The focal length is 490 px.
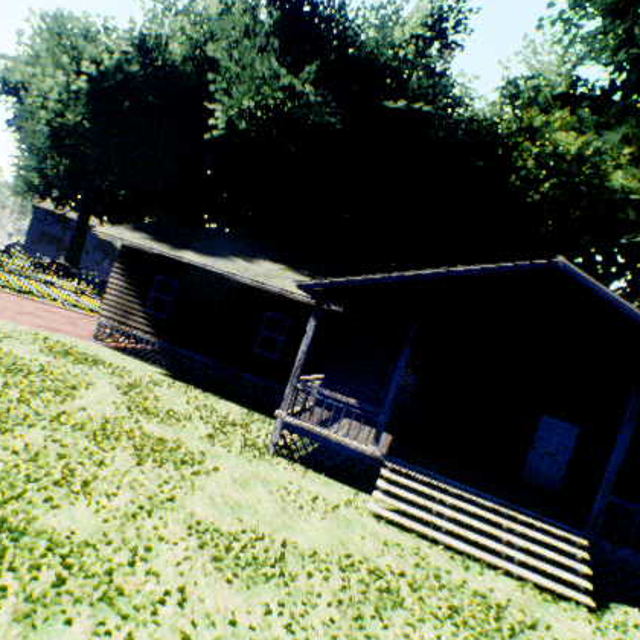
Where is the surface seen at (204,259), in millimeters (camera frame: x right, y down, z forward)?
(-4466, -2297, 18290)

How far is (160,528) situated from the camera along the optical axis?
697 centimetres

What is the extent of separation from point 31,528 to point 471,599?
22.6 ft

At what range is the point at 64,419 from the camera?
987 centimetres

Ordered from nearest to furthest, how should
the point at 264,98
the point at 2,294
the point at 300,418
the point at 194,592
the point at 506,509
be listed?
1. the point at 194,592
2. the point at 506,509
3. the point at 300,418
4. the point at 264,98
5. the point at 2,294

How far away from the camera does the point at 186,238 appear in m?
21.1

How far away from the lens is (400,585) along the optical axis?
25.9 feet

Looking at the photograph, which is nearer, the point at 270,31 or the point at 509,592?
the point at 509,592

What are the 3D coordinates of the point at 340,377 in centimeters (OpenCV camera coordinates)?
(65, 206, 1770)

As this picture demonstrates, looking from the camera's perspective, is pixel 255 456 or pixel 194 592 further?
pixel 255 456

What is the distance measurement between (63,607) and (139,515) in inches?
93.3

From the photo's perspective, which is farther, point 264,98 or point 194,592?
point 264,98

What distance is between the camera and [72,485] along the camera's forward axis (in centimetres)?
723

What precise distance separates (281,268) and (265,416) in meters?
6.23

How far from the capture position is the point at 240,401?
18.2 meters

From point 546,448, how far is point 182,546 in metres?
13.3

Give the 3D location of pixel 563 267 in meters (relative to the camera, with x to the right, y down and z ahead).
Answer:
(5.33, -1.17, 11.41)

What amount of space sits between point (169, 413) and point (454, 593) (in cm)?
805

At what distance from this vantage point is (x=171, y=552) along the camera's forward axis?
21.1 ft

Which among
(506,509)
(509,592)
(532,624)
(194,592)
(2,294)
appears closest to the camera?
(194,592)

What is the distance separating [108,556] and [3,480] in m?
2.24

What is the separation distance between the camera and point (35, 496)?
21.5 ft

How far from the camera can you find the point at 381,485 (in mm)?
11333
